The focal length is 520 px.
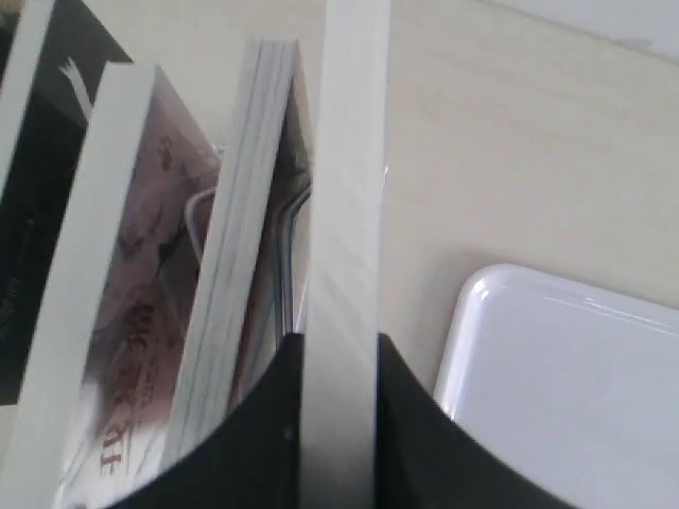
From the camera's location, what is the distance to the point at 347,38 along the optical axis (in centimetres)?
9.7

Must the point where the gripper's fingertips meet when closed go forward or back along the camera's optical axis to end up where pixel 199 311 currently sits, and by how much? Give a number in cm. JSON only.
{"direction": "forward", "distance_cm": 3.2}

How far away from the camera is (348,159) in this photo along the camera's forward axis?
0.093 meters

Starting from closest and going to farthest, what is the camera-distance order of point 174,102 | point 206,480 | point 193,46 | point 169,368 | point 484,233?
point 206,480, point 174,102, point 169,368, point 484,233, point 193,46

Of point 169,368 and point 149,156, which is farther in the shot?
point 169,368

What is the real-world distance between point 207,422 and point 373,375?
0.261 feet

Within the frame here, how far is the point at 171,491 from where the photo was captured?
6.1 cm

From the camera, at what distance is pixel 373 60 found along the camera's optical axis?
3.80 inches

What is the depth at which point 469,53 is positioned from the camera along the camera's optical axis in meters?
0.407

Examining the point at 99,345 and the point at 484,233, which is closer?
the point at 99,345

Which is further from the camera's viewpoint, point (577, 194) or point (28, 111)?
point (577, 194)

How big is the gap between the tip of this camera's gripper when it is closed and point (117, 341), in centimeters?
8.9

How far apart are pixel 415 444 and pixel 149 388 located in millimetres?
155

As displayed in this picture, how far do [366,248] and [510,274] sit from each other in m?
0.290

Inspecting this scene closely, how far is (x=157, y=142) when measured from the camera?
0.592 feet

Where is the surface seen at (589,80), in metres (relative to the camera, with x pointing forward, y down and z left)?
(0.396, -0.115, -0.188)

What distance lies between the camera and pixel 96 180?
16.4 centimetres

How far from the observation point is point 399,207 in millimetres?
380

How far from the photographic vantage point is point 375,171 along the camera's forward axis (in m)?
0.092

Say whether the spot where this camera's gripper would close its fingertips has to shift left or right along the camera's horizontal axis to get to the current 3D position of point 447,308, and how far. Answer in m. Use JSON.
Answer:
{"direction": "right", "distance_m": 0.075}

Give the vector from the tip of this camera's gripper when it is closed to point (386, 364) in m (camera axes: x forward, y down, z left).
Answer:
(-0.021, -0.007, -0.010)

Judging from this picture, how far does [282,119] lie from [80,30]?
91mm

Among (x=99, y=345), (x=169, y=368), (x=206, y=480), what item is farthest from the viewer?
(x=169, y=368)

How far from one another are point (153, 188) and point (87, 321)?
51mm

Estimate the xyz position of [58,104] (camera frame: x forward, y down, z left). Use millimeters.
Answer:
(182, -44, 96)

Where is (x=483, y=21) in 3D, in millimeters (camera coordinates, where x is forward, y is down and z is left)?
(413, -166, -114)

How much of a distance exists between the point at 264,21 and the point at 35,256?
0.311 metres
